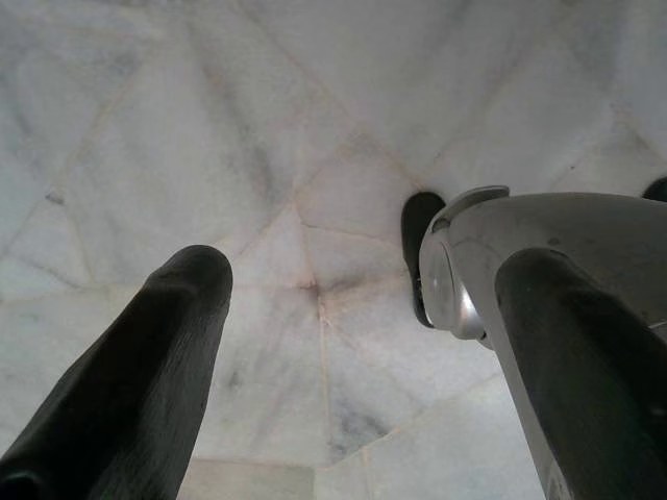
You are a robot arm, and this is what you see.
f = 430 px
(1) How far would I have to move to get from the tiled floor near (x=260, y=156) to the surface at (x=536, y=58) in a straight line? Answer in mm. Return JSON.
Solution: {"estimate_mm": 381}
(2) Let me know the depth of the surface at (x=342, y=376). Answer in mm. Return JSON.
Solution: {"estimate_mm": 637}
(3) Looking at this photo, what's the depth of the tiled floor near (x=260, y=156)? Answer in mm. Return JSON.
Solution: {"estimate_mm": 595}
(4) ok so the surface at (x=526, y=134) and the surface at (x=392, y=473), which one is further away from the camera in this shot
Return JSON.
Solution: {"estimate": "surface at (x=392, y=473)"}
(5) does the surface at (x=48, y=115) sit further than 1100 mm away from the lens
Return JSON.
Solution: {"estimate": false}
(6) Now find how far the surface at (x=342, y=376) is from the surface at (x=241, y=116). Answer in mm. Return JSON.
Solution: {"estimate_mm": 406}
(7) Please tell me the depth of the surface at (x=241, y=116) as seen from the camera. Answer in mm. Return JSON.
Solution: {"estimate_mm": 587}
